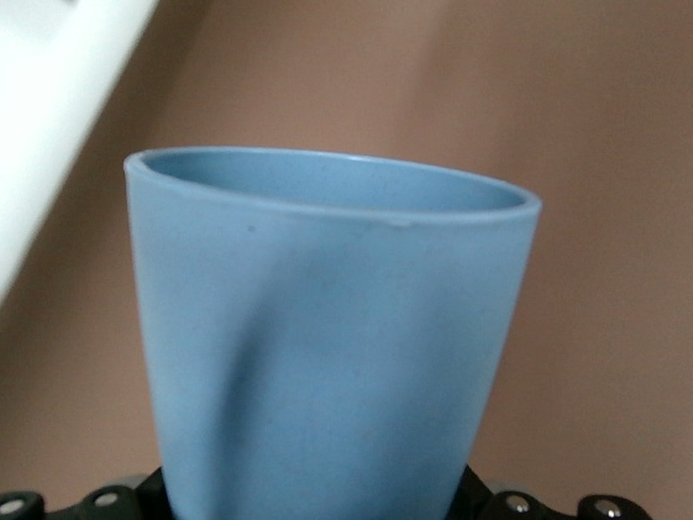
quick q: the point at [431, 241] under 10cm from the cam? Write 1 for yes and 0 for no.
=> 1
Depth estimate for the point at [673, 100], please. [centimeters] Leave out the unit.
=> 44.6
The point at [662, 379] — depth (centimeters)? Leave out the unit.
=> 43.6
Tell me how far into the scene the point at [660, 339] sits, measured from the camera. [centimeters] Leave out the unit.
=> 43.9
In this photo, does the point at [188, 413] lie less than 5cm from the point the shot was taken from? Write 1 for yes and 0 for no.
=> 0
